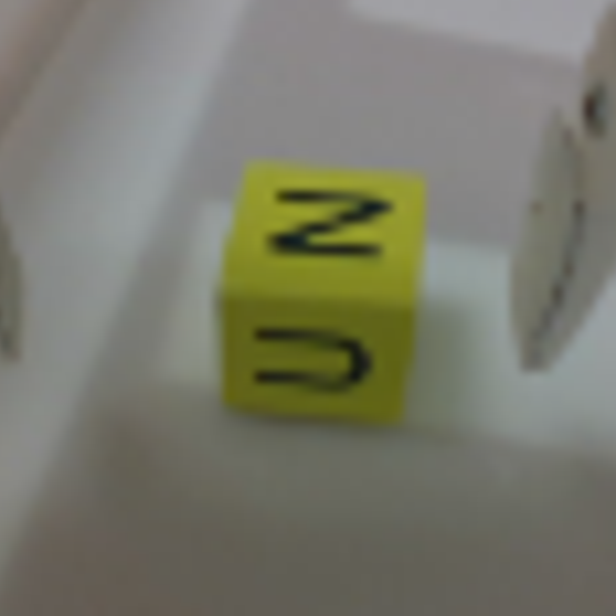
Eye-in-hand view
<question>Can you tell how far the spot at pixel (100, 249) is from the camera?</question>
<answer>24.4 centimetres</answer>
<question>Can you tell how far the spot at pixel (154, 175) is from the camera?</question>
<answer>25.9 centimetres</answer>
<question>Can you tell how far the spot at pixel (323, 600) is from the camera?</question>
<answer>19.7 centimetres</answer>
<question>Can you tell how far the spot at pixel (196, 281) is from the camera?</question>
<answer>24.0 centimetres</answer>
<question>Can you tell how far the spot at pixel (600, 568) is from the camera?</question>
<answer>20.5 centimetres</answer>
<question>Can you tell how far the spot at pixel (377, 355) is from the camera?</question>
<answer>20.7 centimetres</answer>
